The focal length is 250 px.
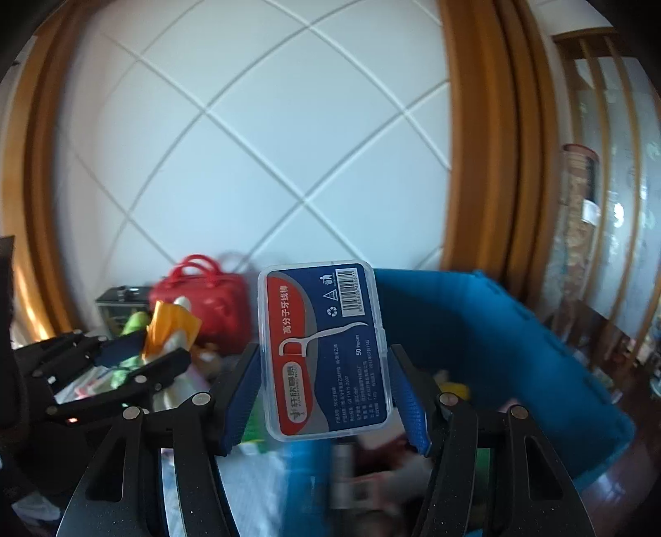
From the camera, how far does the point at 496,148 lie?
536mm

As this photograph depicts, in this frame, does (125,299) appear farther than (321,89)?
Yes

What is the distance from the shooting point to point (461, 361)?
559mm

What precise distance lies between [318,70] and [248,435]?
3.010 feet

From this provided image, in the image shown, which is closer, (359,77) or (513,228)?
(359,77)

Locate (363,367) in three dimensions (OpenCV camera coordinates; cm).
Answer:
(1.6, 3.7, 10.5)

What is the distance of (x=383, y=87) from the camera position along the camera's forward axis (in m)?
0.577

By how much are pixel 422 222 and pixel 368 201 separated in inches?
7.48

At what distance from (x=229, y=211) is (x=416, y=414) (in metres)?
0.724

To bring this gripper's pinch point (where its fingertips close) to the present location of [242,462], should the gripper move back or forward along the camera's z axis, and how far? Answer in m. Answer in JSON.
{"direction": "forward", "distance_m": 0.262}

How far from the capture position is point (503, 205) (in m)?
0.592

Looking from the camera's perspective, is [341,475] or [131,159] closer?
[341,475]

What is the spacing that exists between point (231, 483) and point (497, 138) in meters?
1.049

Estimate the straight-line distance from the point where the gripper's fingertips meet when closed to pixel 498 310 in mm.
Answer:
484

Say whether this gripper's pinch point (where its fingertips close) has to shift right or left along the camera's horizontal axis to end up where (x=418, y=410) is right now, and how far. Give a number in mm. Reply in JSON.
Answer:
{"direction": "right", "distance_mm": 29}

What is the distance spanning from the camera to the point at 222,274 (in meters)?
0.680

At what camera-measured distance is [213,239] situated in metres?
0.704

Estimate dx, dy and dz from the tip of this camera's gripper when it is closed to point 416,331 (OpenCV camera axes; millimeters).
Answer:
(234, 93, 493)

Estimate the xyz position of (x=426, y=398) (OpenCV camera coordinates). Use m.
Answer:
(0.034, 0.039, 0.074)

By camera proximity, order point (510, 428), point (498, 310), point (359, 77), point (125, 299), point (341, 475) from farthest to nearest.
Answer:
point (125, 299), point (359, 77), point (498, 310), point (341, 475), point (510, 428)

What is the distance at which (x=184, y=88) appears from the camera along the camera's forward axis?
510mm

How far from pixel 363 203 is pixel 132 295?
0.772 m

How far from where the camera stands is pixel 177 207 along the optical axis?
654 millimetres

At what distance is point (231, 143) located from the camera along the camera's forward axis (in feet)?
1.990

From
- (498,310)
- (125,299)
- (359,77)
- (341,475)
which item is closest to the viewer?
(341,475)

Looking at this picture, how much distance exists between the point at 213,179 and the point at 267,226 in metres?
0.215

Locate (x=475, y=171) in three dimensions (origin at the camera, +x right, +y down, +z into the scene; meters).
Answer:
(0.430, -0.316, 0.588)
